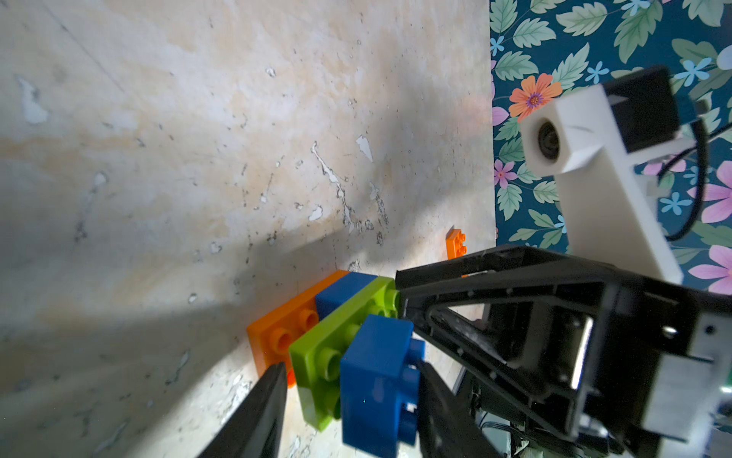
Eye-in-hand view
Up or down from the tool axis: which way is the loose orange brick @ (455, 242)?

down

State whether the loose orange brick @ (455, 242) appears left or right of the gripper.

right

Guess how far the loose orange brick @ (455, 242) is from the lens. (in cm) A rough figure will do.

31 centimeters

